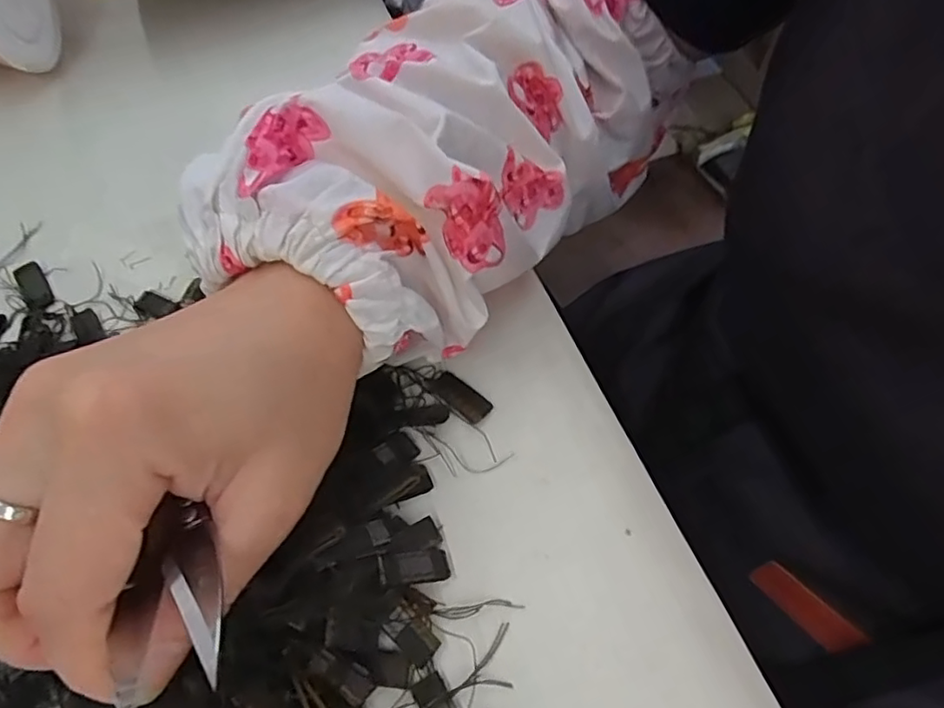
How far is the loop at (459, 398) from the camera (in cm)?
22.1
